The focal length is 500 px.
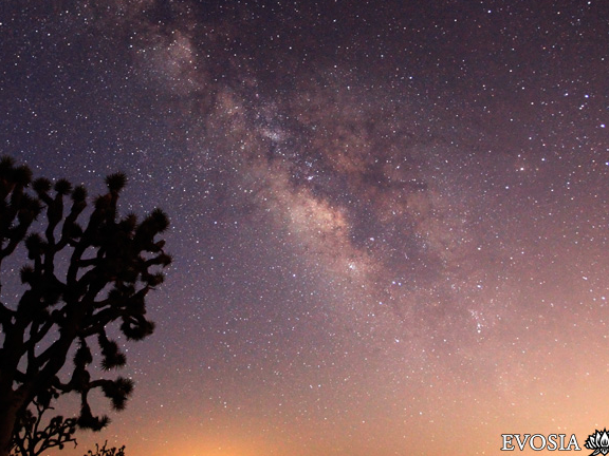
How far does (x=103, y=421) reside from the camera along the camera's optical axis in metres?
12.5

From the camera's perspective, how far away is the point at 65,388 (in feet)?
36.1

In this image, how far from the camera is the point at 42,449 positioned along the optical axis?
14980 mm

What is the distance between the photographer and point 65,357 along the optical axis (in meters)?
10.6

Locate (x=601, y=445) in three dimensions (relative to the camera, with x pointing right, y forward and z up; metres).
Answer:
(6.81, 12.53, -5.05)

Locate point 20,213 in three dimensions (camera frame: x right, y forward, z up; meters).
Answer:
(-6.45, 10.68, 0.32)

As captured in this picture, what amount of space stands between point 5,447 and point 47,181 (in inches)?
237

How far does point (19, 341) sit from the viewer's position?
10289 millimetres

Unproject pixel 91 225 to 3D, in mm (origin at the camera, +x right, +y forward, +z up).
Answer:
(-5100, 11450, 62)

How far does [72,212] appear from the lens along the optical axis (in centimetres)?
1166

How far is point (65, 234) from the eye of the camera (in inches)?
448

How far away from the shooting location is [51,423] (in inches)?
604

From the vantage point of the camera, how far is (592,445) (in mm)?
12581
